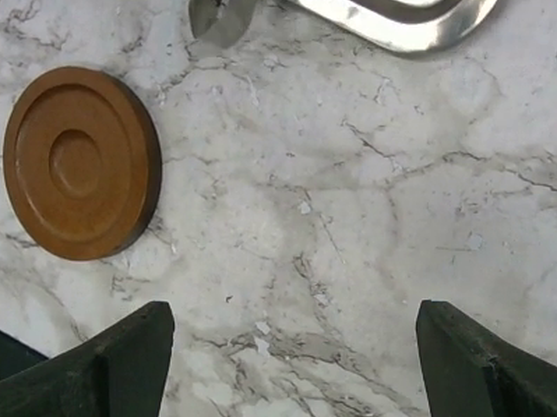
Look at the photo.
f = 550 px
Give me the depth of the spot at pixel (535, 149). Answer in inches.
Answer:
8.8 inches.
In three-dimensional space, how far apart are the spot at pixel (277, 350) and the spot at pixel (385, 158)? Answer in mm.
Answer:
114 millimetres.
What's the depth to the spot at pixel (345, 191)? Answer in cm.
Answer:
26.2 centimetres.
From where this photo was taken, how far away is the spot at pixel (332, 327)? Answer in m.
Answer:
0.269 metres.
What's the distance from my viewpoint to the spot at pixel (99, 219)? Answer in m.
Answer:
0.316 metres.
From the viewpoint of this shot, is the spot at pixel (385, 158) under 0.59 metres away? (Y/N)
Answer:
Y.
